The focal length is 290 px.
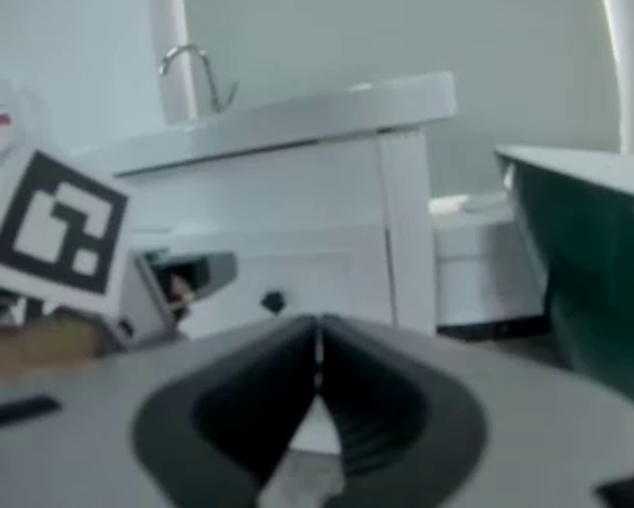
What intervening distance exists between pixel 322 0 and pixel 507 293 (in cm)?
110.8

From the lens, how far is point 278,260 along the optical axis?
0.381 m

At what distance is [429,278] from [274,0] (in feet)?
3.204

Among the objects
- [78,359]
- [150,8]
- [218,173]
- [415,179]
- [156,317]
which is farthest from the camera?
[150,8]

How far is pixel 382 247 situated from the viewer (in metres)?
0.339

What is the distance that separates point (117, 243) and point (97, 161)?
36.1cm

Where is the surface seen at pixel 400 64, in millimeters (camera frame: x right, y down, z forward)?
(265, -570, 749)

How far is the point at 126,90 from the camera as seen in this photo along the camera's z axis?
81.5 cm

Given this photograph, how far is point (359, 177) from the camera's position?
1.022ft

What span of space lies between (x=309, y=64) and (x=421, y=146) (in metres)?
0.736

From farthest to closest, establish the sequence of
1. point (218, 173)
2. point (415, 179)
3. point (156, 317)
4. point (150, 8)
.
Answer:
point (150, 8)
point (218, 173)
point (415, 179)
point (156, 317)

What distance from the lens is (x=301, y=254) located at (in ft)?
1.209

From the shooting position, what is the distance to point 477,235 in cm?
78.2

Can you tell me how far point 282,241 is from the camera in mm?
365

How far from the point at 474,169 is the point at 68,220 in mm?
1006

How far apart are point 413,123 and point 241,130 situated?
0.194 metres

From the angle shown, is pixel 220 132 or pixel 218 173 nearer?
pixel 220 132

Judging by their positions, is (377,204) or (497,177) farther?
(497,177)

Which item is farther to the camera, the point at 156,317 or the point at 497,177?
the point at 497,177

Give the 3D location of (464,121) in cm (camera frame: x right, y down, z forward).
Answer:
(47.1, -39.7, 78.9)

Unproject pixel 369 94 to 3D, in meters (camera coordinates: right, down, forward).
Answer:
(0.055, -0.162, 0.264)

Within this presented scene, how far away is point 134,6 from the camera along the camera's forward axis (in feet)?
2.175

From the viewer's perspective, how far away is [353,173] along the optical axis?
0.311m
